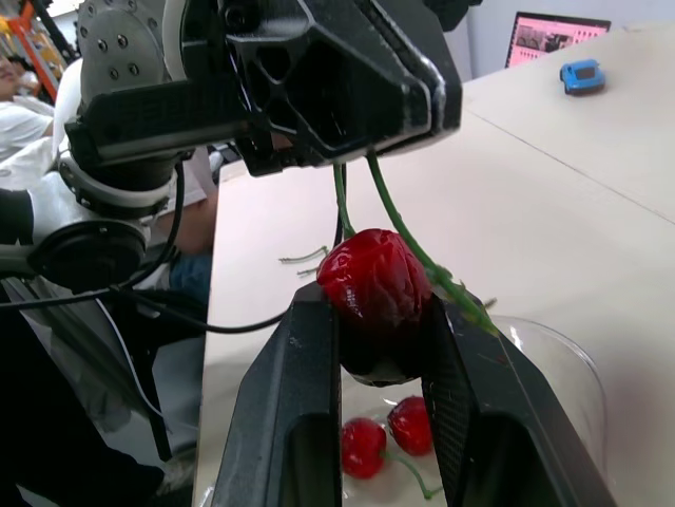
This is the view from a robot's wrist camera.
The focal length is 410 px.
In this picture, how far from the camera is the glossy red cherry at (374, 292)? Measure in millimetres. Number only. 79
Would you say point (237, 412) is behind point (55, 243), depth-wise, from the camera's view? no
distance from camera to point (281, 396)? Measure in millimetres. Number only. 61
From the camera, how far is point (331, 275)? Measure in millimetres. Number only. 83
What's the depth to point (320, 131)? Measure in millimetres. Number only. 82
Check whether the distance from the camera to point (355, 329) is below 150 mm. yes
